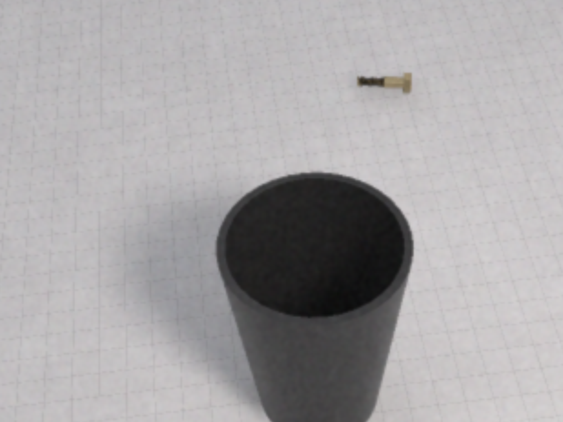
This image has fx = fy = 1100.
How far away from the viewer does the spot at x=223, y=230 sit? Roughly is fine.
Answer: 375 millimeters
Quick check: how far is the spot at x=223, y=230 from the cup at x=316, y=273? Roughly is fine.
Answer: 60 millimeters
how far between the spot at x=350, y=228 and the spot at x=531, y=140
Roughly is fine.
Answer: 159 millimeters
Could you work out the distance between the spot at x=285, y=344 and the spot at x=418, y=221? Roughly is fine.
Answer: 150 millimeters
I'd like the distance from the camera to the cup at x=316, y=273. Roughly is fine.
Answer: 421 millimeters
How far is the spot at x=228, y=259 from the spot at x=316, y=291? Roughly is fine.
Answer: 63 millimeters
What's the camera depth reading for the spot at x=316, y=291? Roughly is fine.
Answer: 428 millimeters
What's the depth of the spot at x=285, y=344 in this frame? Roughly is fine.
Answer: 361 millimeters
